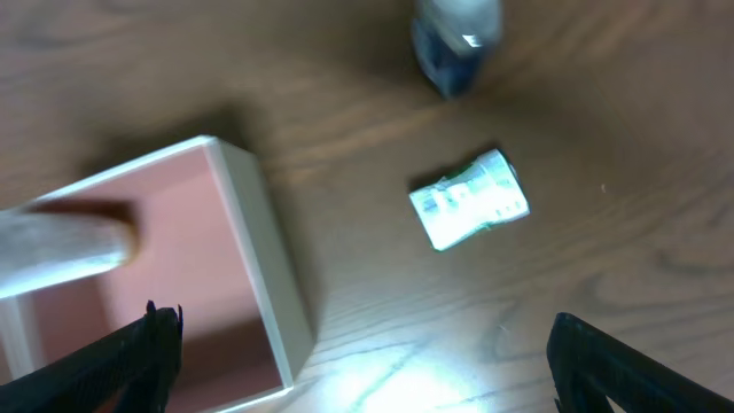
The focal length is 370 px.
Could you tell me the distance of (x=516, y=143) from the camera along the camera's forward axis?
1.093 feet

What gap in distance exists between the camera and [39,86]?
37.6 centimetres

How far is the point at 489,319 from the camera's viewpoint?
0.331 meters

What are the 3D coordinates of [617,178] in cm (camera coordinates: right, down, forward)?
(22.3, -2.3, 32.5)

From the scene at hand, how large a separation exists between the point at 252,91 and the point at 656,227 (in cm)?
38.5

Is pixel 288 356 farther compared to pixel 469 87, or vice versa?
pixel 469 87

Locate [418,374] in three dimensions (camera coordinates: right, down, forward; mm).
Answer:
(49, 153, 335)

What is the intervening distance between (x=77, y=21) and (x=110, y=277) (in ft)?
0.858

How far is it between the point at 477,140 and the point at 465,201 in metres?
0.066

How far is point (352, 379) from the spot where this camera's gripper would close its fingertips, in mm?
275

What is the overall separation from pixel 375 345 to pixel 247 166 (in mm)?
197

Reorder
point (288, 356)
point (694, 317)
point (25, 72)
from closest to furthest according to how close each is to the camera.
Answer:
point (288, 356) < point (694, 317) < point (25, 72)

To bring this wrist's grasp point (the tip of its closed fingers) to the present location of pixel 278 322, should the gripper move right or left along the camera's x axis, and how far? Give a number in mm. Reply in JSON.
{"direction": "left", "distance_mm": 60}

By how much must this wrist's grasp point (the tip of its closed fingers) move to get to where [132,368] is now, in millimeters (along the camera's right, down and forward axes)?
(-48, -1, -18)

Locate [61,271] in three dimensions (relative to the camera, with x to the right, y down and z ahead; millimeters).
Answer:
(-227, 50, 276)

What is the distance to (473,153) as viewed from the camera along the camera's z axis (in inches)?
13.24

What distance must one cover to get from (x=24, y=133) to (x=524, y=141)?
49.2 cm

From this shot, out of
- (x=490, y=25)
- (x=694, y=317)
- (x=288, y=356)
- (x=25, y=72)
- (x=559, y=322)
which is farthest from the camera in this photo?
(x=25, y=72)

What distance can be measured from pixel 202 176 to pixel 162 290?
0.118 meters

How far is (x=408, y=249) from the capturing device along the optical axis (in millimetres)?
339

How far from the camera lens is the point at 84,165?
36.9 centimetres

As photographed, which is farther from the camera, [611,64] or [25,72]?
[25,72]

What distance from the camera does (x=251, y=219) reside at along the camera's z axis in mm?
289

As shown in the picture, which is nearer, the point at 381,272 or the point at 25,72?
the point at 381,272

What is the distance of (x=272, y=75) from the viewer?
35.5cm

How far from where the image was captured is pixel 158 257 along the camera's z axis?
35.8 centimetres

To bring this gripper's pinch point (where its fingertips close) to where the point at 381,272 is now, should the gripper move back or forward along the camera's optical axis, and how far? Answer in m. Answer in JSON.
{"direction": "forward", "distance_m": 0.245}
